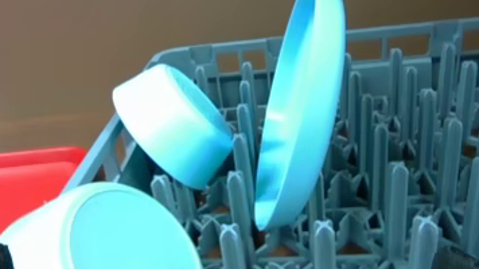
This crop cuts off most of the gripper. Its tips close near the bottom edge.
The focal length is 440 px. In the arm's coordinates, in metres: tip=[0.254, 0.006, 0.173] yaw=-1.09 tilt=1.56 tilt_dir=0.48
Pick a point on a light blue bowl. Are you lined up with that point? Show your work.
Light blue bowl: at (308, 74)
Going straight down, the gripper lands: below the picture
Error right in the picture ≈ 0.044 m
Error up in the picture ≈ 0.147 m
Picture right, in the arm's axes = (cos(yaw), sin(yaw)) = (cos(-1.09), sin(-1.09)) = (0.462, -0.887)
Picture up, in the arm's axes = (-sin(yaw), cos(yaw)) = (0.887, 0.462)
Move = error right · picture right + error up · picture up = 0.044 · (0.462, -0.887) + 0.147 · (0.887, 0.462) = (0.151, 0.029) m
Goal = tip + move = (0.254, 0.006) + (0.151, 0.029) = (0.405, 0.035) m
Distance to move = √(0.151² + 0.029²) = 0.154 m
Lined up (within 0.02 m)? 0.154 ≥ 0.02, so no
